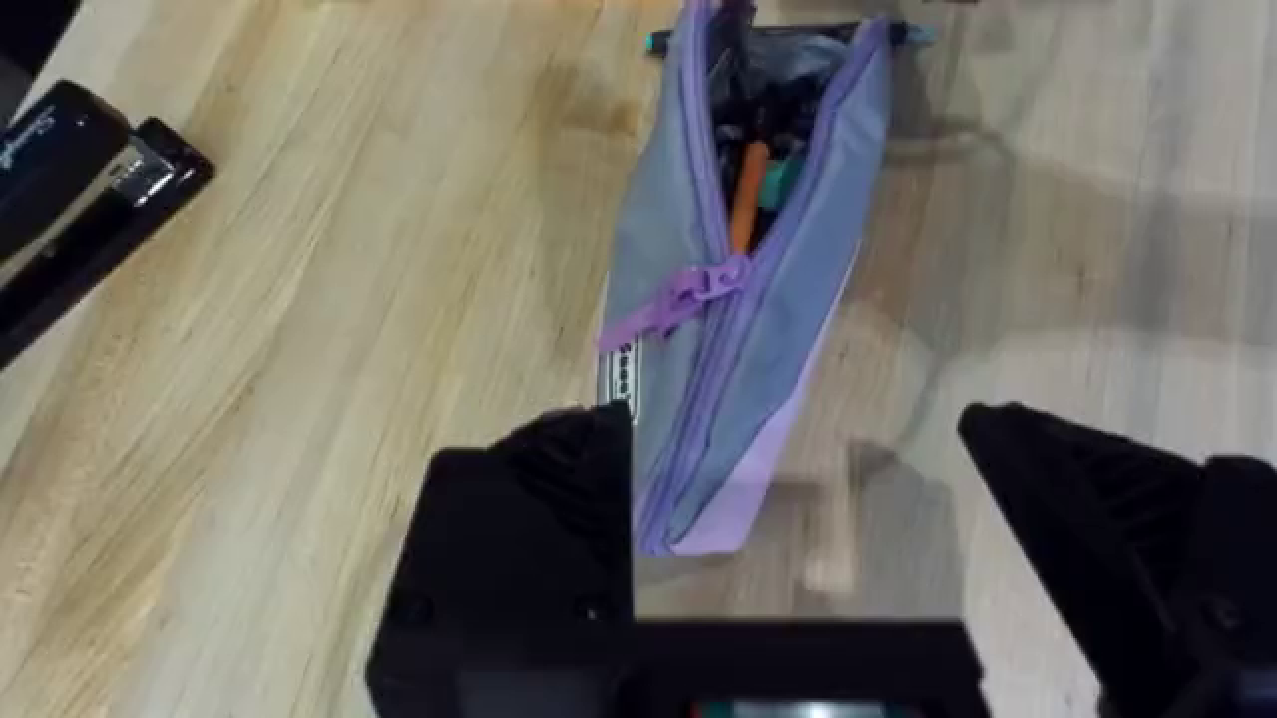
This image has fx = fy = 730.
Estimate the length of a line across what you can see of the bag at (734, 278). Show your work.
Actual span ≈ 8.8 cm
Endpoints: (615, 247), (835, 305)
Span in pixels = sqrt((835 - 615)^2 + (305 - 247)^2) = 228 px
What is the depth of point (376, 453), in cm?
31.9
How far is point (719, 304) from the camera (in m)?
0.236
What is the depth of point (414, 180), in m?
0.355
